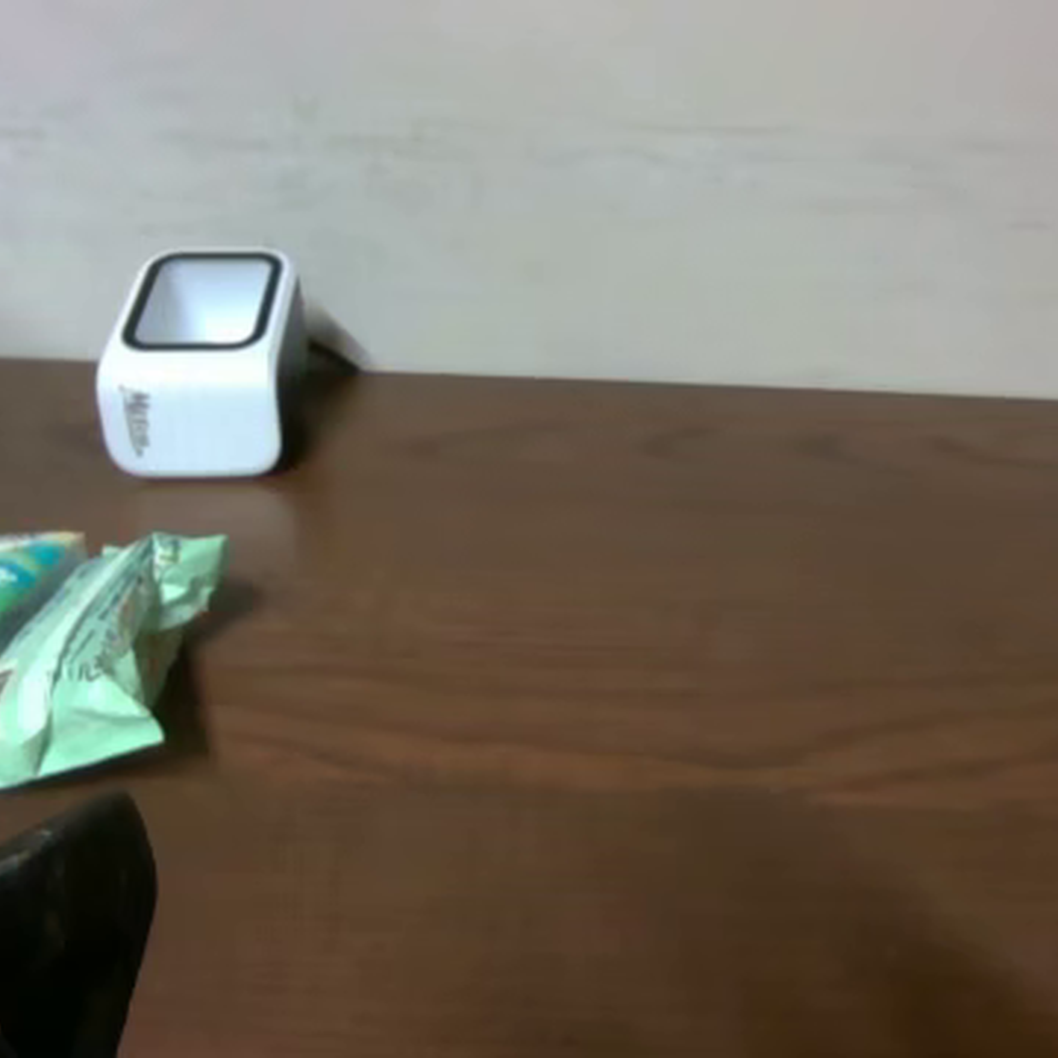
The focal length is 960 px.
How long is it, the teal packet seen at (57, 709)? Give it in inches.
About 4.1 in

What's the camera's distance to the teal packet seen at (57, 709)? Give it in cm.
About 29.8 cm

